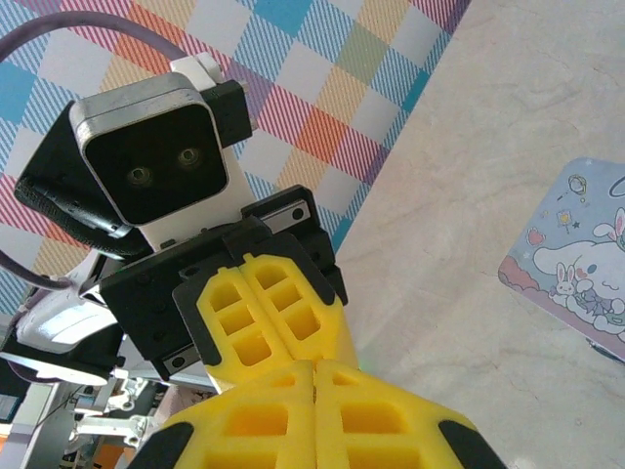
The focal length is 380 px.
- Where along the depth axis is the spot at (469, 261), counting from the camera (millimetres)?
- 491 mm
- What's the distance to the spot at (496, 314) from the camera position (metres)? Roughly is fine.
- 0.43 m
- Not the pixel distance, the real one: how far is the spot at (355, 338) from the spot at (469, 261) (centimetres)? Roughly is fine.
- 24 cm
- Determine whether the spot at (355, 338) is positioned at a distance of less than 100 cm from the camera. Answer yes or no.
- yes
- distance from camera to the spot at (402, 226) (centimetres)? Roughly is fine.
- 64 cm
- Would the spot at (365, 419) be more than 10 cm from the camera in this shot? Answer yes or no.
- no
